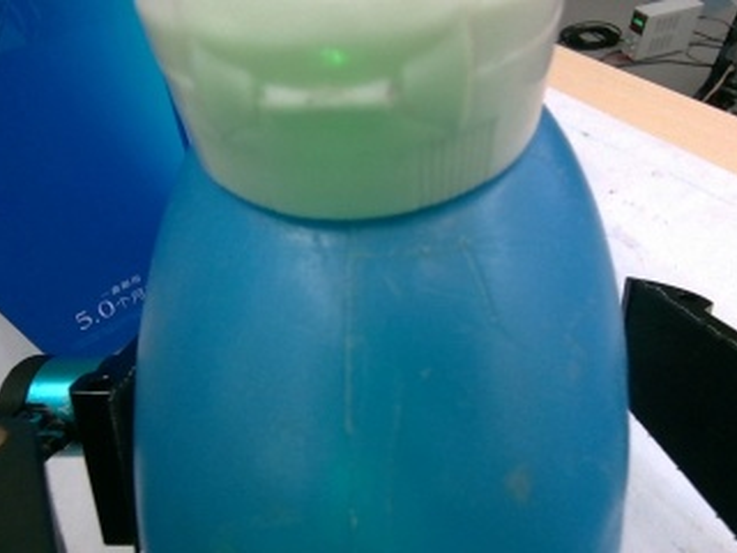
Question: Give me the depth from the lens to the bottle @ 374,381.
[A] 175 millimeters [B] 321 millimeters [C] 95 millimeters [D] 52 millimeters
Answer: D

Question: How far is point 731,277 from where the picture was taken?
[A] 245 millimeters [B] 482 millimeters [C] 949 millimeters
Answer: A

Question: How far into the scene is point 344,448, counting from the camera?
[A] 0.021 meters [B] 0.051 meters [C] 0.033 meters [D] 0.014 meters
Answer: B

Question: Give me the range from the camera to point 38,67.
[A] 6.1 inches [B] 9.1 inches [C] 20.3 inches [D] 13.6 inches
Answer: A

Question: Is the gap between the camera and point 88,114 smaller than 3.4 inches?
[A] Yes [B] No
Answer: B

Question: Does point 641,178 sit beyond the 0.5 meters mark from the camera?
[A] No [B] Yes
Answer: A

